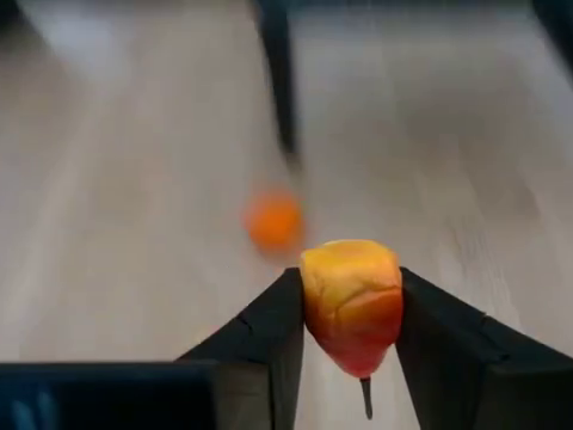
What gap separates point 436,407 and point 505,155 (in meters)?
0.319

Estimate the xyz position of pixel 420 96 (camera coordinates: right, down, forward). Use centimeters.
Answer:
(13.4, -11.9, 37.8)

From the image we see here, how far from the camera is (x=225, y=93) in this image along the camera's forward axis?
1.299ft

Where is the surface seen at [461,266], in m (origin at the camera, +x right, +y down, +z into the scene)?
(0.129, 0.038, 0.276)

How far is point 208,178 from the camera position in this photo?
13.24 inches

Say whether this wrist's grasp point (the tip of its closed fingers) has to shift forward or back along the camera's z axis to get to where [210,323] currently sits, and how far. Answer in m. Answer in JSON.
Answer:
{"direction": "forward", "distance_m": 0.158}

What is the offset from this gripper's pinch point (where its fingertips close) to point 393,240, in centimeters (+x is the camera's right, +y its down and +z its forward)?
(6.6, 0.1, 18.3)

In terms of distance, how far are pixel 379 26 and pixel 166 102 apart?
259mm

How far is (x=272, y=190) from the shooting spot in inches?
12.79

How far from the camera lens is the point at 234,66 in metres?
0.420

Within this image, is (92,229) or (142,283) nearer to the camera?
(142,283)

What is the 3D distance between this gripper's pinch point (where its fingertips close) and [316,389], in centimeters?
15.8

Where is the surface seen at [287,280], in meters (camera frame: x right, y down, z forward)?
(0.000, 0.016, 0.096)

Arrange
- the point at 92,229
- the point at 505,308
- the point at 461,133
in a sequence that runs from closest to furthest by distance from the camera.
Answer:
the point at 505,308, the point at 92,229, the point at 461,133

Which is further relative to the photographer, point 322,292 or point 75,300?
point 75,300

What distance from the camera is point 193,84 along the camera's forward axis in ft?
1.334

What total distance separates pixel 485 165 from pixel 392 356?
18.8 cm

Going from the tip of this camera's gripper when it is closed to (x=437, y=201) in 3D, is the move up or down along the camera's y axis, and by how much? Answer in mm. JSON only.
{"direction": "up", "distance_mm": 30}

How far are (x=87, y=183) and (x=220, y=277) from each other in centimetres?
15.4

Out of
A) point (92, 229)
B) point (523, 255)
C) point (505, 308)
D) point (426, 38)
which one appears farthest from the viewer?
point (426, 38)

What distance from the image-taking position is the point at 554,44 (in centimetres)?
41.1

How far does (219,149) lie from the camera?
0.354m

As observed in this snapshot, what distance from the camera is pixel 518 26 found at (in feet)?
1.425

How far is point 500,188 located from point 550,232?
0.168 feet

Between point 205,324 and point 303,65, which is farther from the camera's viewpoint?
point 303,65

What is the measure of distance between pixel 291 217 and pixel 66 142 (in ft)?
0.778

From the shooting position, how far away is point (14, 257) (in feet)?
0.999
